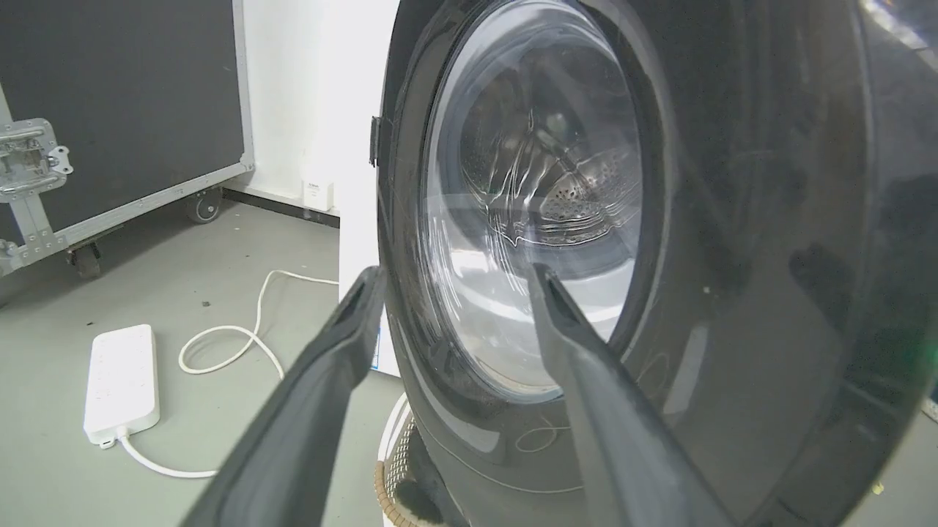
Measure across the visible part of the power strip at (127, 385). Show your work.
Actual size ≈ 10.8 cm
Edge pixels: (87, 389), (156, 383)
Size in the image = √((156 - 87)² + (389 - 383)²) = 69 px
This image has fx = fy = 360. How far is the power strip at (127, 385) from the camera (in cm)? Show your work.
Depth = focal length × actual size / size in the image = 360 × 10.8 / 69 = 56.3 cm
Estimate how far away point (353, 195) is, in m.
0.523
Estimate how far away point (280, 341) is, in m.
0.753
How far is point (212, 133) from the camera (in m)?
0.995
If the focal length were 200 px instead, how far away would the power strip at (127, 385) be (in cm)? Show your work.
Depth = focal length × actual size / size in the image = 200 × 10.8 / 69 = 31.3 cm
